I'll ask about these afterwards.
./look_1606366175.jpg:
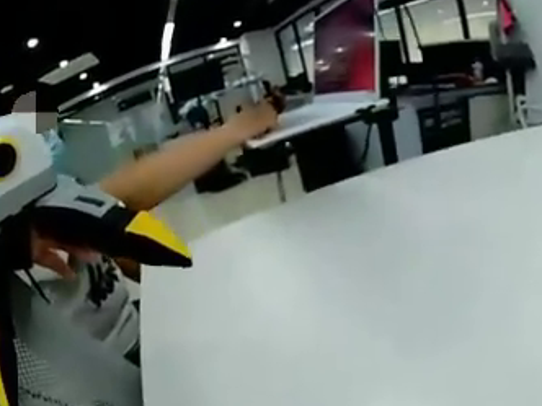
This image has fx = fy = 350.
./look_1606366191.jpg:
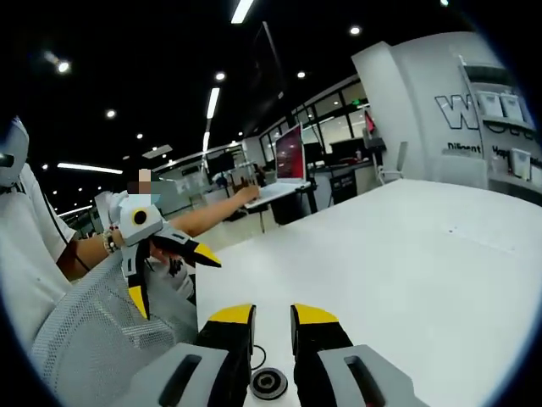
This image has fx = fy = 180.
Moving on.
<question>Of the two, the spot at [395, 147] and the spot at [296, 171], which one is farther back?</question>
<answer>The spot at [395, 147]</answer>
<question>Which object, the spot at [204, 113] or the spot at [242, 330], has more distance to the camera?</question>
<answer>The spot at [204, 113]</answer>
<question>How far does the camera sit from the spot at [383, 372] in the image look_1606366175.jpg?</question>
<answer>193 millimeters</answer>
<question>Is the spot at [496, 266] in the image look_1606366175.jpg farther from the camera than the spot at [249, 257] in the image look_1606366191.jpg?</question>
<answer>No</answer>
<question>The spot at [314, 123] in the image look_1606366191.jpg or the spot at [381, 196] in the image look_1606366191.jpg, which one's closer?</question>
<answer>The spot at [381, 196] in the image look_1606366191.jpg</answer>
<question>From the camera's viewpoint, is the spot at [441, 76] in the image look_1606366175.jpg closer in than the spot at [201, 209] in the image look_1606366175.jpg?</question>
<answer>Yes</answer>
